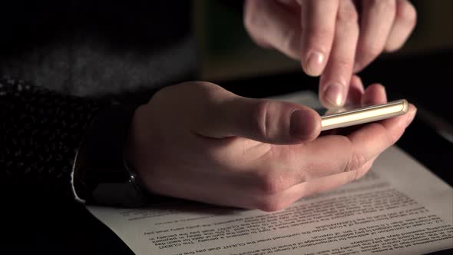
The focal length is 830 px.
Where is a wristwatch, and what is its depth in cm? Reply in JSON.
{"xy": [108, 162], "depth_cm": 50.4}
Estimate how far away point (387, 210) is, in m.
0.502
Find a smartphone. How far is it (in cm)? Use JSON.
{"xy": [362, 114], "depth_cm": 45.8}
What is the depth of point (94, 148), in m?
0.510
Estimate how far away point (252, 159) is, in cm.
48.5
